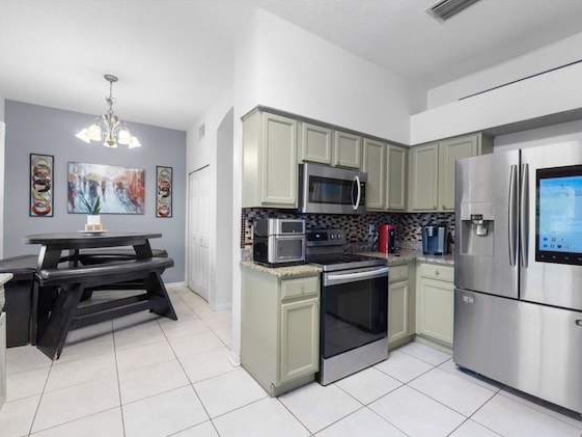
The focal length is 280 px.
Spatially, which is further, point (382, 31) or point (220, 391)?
point (382, 31)

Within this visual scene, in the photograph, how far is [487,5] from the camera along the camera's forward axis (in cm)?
214

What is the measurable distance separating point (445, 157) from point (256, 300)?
242 centimetres

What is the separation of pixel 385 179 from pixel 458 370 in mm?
1863

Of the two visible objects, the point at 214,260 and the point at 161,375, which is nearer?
the point at 161,375

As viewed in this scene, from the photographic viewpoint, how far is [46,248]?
2.75 meters

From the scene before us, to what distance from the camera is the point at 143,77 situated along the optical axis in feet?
10.8

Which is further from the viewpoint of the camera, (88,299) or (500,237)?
(88,299)

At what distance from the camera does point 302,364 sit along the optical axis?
2074mm

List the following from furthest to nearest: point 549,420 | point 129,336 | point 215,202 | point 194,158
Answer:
1. point 194,158
2. point 215,202
3. point 129,336
4. point 549,420

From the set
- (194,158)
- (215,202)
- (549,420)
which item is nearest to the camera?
(549,420)

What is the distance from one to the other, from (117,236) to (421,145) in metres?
3.43

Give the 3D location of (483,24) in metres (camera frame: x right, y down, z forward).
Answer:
(1.60, -1.61, 2.35)

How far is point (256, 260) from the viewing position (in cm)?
230

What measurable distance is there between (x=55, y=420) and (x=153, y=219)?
3.43 m

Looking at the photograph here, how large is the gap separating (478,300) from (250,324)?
180 cm

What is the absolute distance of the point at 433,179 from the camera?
3097mm

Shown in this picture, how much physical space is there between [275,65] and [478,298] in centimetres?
243

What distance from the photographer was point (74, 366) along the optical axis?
2.41 meters

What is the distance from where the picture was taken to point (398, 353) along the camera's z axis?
2.69m

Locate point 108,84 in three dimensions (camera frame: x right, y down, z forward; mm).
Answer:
(-2206, -1619, 3454)

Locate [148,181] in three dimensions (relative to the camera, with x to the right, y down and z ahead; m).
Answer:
(-2.38, -0.63, 4.78)

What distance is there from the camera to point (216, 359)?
100 inches
